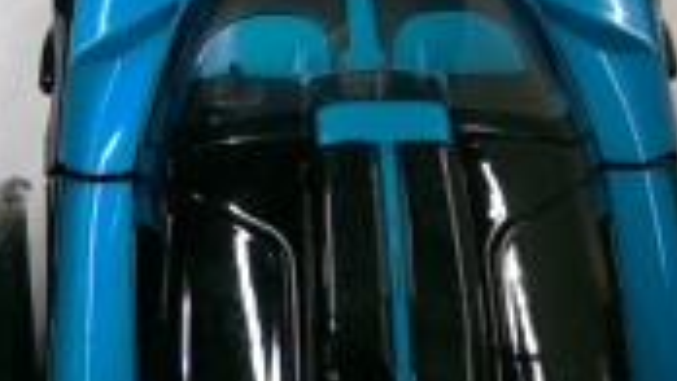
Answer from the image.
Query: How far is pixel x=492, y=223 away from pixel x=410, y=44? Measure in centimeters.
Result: 2.2 cm.
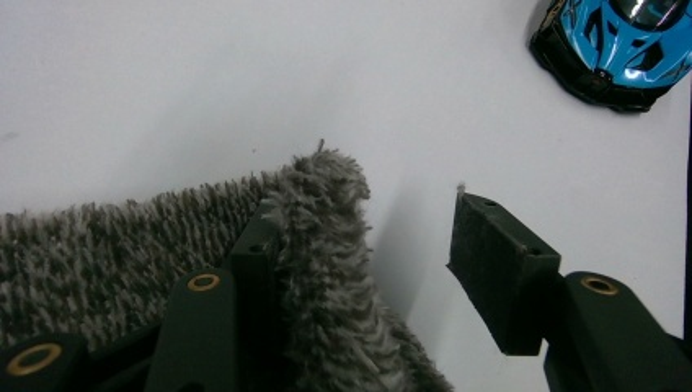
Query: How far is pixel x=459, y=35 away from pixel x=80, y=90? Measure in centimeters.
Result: 17.0 cm.
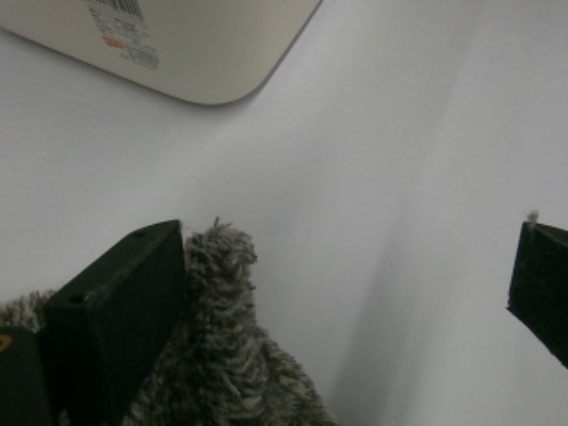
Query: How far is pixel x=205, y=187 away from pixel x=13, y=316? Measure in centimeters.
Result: 9.3 cm.
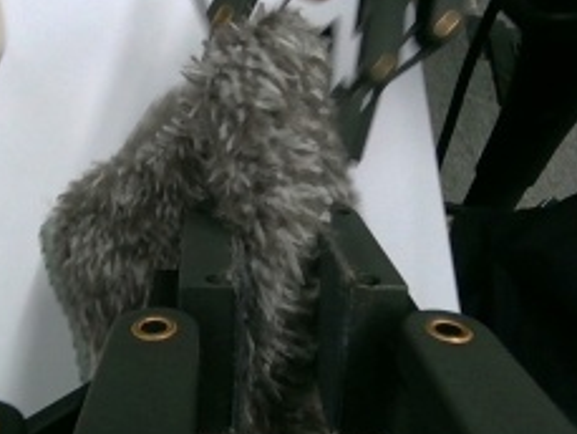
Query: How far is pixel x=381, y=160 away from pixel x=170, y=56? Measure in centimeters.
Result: 14.2 cm.
